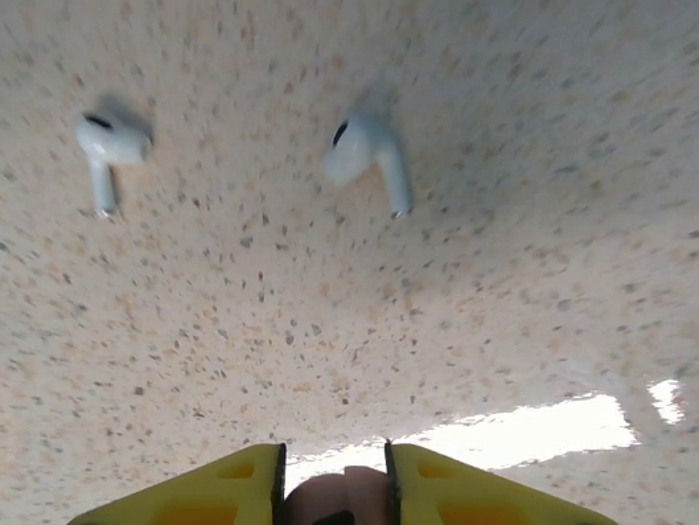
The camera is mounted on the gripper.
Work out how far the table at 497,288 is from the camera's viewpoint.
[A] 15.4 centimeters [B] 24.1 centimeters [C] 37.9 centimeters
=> A
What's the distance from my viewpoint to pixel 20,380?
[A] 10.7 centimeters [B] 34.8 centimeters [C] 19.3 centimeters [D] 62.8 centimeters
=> C
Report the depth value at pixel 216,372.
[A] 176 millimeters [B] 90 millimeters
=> A
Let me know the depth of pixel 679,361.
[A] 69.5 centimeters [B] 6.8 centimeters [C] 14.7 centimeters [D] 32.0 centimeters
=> C
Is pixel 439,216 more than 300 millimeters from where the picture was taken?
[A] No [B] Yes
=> A
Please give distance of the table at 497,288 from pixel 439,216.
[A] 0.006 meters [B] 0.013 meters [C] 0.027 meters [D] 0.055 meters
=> C
